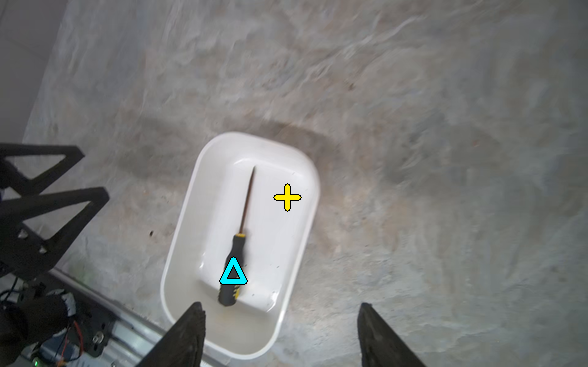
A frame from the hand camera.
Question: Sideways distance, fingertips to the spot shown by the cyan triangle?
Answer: Left: 3 in.

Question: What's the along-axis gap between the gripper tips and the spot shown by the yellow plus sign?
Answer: Approx. 8 in.

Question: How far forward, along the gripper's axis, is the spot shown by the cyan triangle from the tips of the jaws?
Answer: Approx. 6 in.

